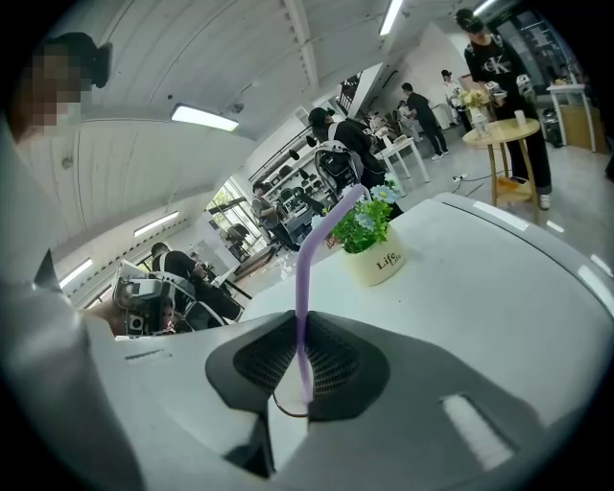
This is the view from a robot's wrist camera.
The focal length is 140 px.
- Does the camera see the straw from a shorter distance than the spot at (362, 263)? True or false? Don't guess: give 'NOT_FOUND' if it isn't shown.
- True.
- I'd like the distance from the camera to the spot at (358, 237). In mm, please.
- Approx. 236 mm.
